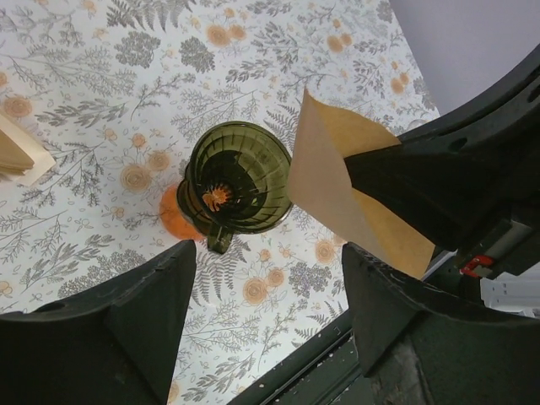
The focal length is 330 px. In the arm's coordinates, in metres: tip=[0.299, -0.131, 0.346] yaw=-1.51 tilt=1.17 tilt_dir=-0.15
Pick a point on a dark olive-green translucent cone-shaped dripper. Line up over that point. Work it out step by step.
Dark olive-green translucent cone-shaped dripper: pixel (231, 193)
Spot straight below the gripper: (153, 274)
Gap right in the image: about 0.056 m
Gap up in the image: about 0.087 m
Image right, in the arm's axes = (cos(yaw), sin(yaw)) = (cos(-1.51), sin(-1.51)) = (0.061, -0.998)
Image up, in the arm's axes = (-sin(yaw), cos(yaw)) = (0.998, 0.061)
Move = gap right * image right + gap up * image up = 0.056 * (0.061, -0.998) + 0.087 * (0.998, 0.061) = (0.090, -0.051) m
Target = tip + move = (0.299, -0.131) + (0.090, -0.051) = (0.389, -0.182) m
Distance to move = sqrt(0.090^2 + (-0.051)^2) = 0.103 m
Already lined up (within 0.02 m)? 0.103 >= 0.02, so no
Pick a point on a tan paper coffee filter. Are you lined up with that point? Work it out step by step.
Tan paper coffee filter: pixel (332, 134)
Spot straight below the gripper: (153, 274)
Gap right in the image: about 0.034 m
Gap up in the image: about 0.061 m
Image right, in the arm's axes = (cos(yaw), sin(yaw)) = (cos(-1.51), sin(-1.51)) = (0.061, -0.998)
Image up, in the arm's axes = (-sin(yaw), cos(yaw)) = (0.998, 0.061)
Move = gap right * image right + gap up * image up = 0.034 * (0.061, -0.998) + 0.061 * (0.998, 0.061) = (0.063, -0.030) m
Target = tip + move = (0.299, -0.131) + (0.063, -0.030) = (0.362, -0.161) m
Distance to move = sqrt(0.063^2 + (-0.030)^2) = 0.070 m
Lined up (within 0.02 m)? 0.070 >= 0.02, so no
